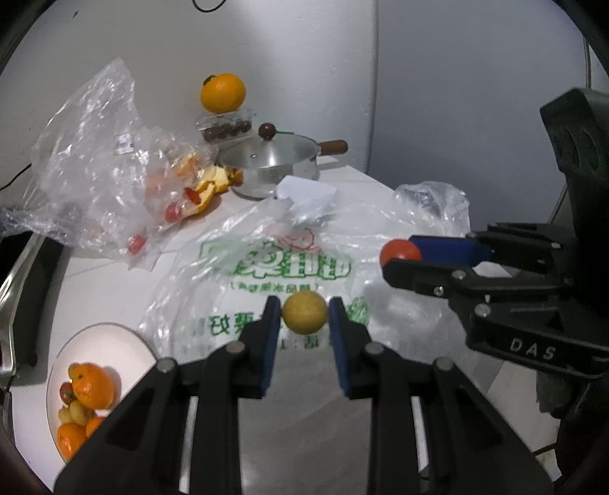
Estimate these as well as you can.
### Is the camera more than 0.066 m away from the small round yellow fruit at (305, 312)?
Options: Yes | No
Yes

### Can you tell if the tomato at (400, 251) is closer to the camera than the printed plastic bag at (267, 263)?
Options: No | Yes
Yes

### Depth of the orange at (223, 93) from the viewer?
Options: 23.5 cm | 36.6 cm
36.6 cm

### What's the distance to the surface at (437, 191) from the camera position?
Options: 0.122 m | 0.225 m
0.225 m

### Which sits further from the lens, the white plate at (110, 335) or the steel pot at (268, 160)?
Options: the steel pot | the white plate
the steel pot

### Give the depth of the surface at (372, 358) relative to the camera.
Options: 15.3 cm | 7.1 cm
7.1 cm

